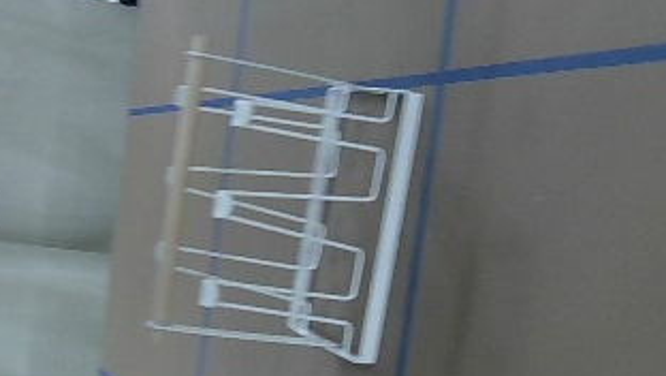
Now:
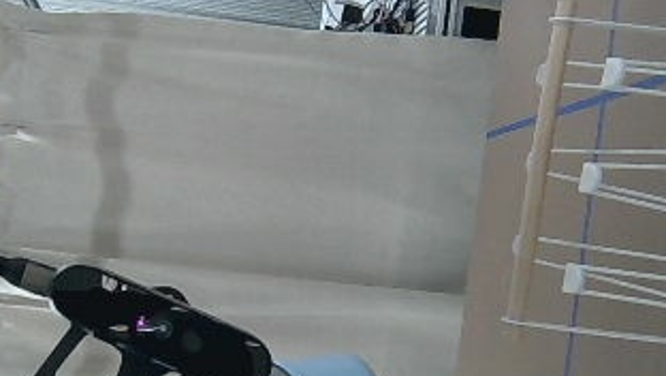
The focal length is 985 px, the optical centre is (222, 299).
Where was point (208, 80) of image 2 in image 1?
out of view
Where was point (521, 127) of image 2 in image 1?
[162, 112]
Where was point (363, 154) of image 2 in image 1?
[6, 112]
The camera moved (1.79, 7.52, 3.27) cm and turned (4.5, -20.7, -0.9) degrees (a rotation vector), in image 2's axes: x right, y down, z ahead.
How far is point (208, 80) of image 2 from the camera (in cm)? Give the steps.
Same point in image 1: out of view, so can't triangulate
Depth by eye ≈ 199.8 cm
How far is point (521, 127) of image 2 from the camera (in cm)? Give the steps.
Same point in image 1: (162, 112)
Lens distortion: small
With the camera's turn undone = (162, 112) rotated by (-4.5, 20.7, 0.9) degrees = (528, 187)
Shift in y = 187 - 127 = 60 px
Pixels from centre = 187 - 299 = -112 px
Depth = (focal length × move down - pixels from centre × move ahead) / shift = (985 × 7.52 - (-112) × 3.27) / 60 = (7407.2 - (-366.24)) / 60 = 7773.44 / 60 = 129.6 cm
